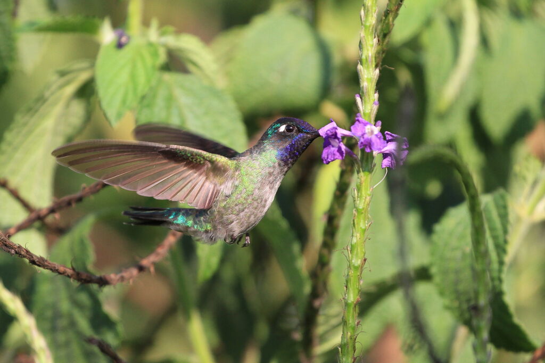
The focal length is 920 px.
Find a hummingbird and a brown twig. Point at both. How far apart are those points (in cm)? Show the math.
Hummingbird: at (196, 176), depth ≈ 32.0 cm
Brown twig: at (55, 206), depth ≈ 31.2 cm
Difference in the image plane ≈ 4.8 cm
Depth difference = 32.0 − 31.2 = 0.8 cm
Straight-line distance = √(difference in the image plane² + depth difference²) = √(4.8² + 0.8²) = 4.9 cm
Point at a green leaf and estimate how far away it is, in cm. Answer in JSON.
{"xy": [461, 269], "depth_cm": 32.6}
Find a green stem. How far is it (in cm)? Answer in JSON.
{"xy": [325, 258], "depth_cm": 29.9}
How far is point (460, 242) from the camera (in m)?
0.329
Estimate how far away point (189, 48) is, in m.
0.369
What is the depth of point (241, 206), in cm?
31.9
